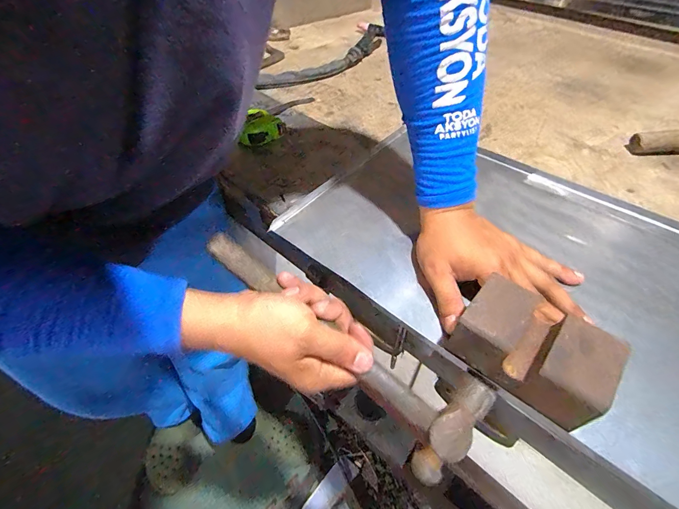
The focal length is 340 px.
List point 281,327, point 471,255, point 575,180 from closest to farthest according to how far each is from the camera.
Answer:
1. point 281,327
2. point 471,255
3. point 575,180

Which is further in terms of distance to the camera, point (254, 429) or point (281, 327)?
point (254, 429)

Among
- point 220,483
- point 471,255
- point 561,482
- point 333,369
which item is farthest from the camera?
point 220,483

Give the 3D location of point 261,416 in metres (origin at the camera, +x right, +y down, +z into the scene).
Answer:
(-0.213, 0.445, 0.947)

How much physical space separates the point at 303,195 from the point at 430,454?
0.331 m

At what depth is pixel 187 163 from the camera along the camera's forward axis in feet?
1.028

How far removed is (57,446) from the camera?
137.4 cm

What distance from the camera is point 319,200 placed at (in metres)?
0.457

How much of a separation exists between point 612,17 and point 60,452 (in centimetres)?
234.8

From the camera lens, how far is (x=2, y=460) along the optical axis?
1.175 metres

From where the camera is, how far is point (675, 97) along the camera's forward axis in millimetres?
625

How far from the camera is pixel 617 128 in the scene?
22.11 inches

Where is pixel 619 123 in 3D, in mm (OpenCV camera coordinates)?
(465, -218, 572)

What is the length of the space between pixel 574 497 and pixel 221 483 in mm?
829

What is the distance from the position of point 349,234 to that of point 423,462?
24.8 cm

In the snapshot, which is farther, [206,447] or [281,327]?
[206,447]

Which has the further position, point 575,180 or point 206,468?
point 206,468

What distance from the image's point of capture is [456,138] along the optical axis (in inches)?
13.08

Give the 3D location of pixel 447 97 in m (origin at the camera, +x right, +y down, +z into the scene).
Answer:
(0.098, -0.144, 0.314)

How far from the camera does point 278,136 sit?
1.793 ft

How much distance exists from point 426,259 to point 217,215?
1.072 ft

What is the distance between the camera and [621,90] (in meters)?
0.643

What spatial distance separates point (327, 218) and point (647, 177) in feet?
1.474
